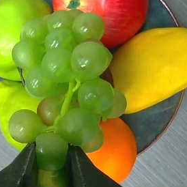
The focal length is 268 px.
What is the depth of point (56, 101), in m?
0.153
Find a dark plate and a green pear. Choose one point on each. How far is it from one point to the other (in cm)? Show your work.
Dark plate: pixel (164, 123), depth ≈ 27.4 cm
Green pear: pixel (7, 103), depth ≈ 25.4 cm
Offset across the image ≈ 15.8 cm
Depth offset = 27.4 − 25.4 = 2.0 cm
Straight-line distance = √(offset across the image² + depth offset²) = √(15.8² + 2.0²) = 15.9 cm
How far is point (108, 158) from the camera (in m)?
0.225
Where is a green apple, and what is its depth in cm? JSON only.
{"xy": [4, 21], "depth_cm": 22.3}
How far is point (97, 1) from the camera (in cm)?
20.4
